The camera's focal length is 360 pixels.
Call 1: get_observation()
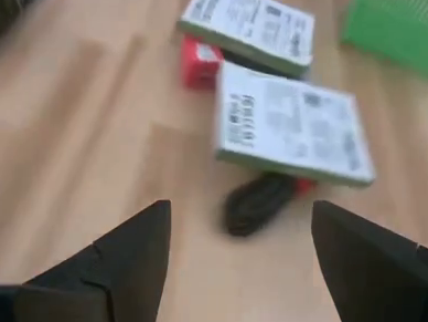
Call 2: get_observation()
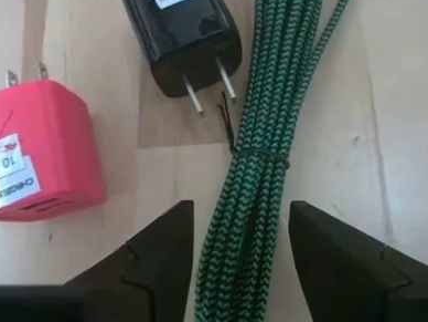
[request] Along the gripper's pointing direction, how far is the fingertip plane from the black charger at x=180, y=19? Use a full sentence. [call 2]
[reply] The fingertips would draw even with the black charger at x=180, y=19 after a forward move of 2.7 cm.
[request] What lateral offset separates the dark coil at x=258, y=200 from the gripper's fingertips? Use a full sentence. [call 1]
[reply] The horizontal offset in the image from the tool tip to the dark coil at x=258, y=200 is 2.2 cm right.
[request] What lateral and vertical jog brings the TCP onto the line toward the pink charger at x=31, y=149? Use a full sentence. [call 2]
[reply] For the TCP to aim directly at the pink charger at x=31, y=149, the required in-plane correction is 6.5 cm left and 1.8 cm up.
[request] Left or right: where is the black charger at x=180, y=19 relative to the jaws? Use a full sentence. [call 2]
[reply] To grasp the black charger at x=180, y=19, the jaws have to slide left.
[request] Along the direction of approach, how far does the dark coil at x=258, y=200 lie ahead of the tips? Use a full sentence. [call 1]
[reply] The approach depth from the fingertips to the dark coil at x=258, y=200 is about 12.0 cm.
